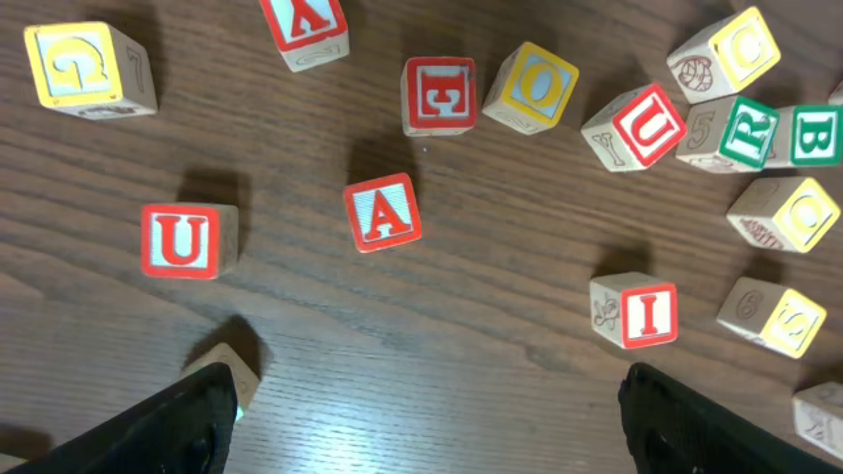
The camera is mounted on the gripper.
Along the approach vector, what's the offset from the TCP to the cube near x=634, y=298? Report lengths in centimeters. 10.2 cm from the fingertips.
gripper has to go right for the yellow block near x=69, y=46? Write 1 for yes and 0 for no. 0
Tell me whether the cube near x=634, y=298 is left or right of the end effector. Right, as far as I can tell.
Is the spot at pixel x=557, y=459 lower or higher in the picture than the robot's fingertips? The spot at pixel x=557, y=459 is lower in the picture.
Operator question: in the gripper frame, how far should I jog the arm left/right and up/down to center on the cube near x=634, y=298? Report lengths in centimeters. It's 10.2 cm right and 4.5 cm down.
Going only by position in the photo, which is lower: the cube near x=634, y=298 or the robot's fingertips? The robot's fingertips are lower in the photo.
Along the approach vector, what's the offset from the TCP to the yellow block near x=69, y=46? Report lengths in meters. Looks like 0.106 m.
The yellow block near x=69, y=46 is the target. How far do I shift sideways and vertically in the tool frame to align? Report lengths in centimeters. It's 13.5 cm left and 6.6 cm up.
